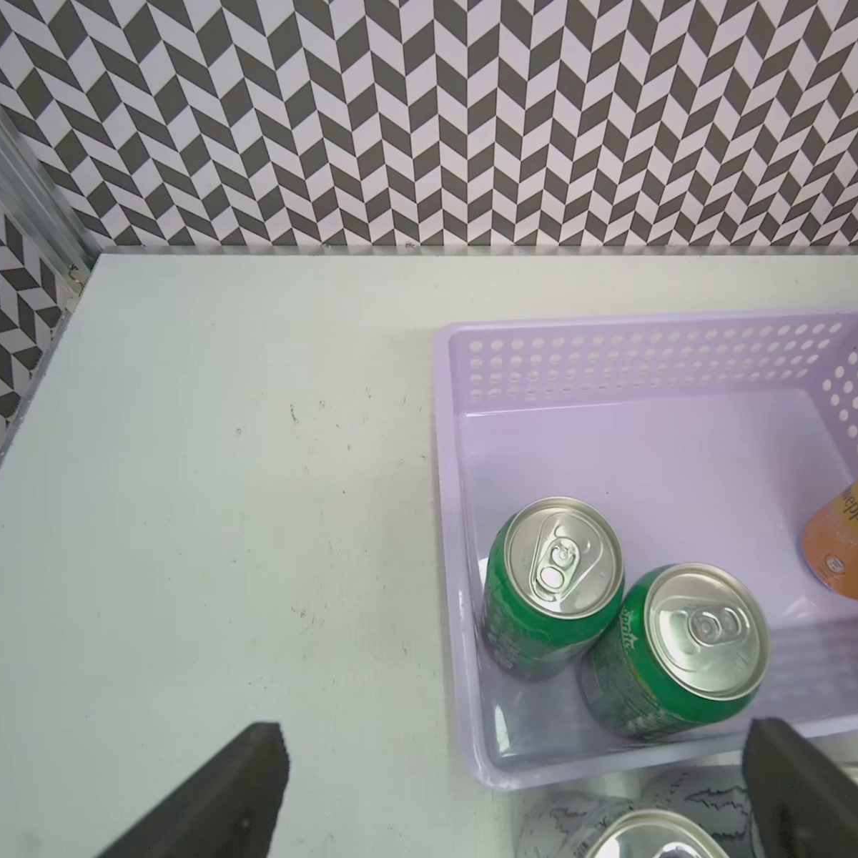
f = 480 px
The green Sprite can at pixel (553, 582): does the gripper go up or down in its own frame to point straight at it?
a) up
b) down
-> b) down
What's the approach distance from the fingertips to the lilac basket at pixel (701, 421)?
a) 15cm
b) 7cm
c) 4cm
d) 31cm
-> d) 31cm
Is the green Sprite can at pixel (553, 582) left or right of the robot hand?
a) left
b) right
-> b) right
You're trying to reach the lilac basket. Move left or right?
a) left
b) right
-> b) right
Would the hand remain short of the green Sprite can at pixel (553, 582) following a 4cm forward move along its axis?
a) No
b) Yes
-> b) Yes
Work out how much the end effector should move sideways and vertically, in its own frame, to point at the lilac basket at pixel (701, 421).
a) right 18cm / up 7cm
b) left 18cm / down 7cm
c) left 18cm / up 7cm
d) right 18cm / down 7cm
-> d) right 18cm / down 7cm
